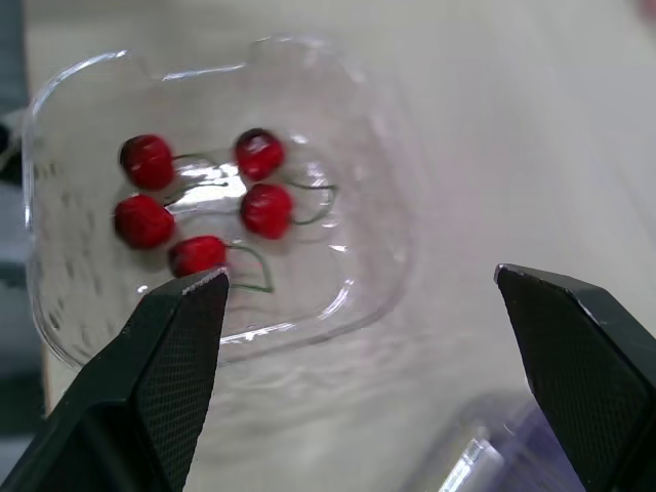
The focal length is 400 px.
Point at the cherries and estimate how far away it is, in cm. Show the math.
Location: (265, 210)
Opposite edges: (266, 183), (266, 238)
Apparent span = 238 − 183 = 55 px
Physical span ≈ 3.2 cm
Distance from the camera = focal length × physical span / apparent span = 400 × 3.2 / 55 = 23.3 cm
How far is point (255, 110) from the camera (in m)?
0.270
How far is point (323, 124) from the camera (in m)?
0.273
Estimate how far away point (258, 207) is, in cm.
23.2
